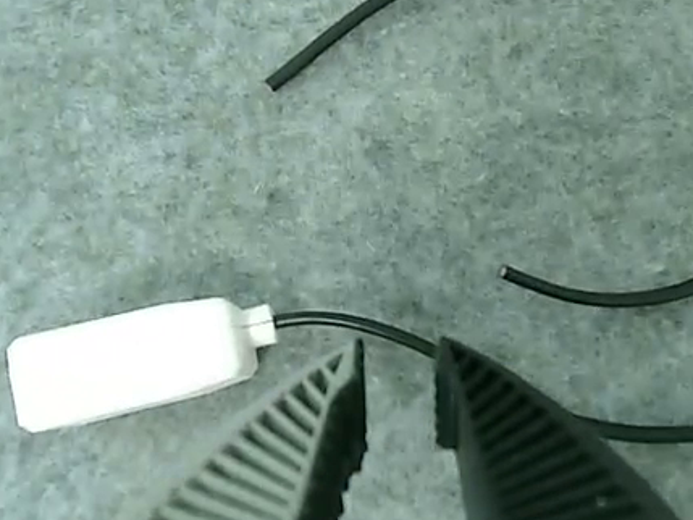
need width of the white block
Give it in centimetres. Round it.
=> 2
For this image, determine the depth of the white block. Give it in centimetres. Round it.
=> 16
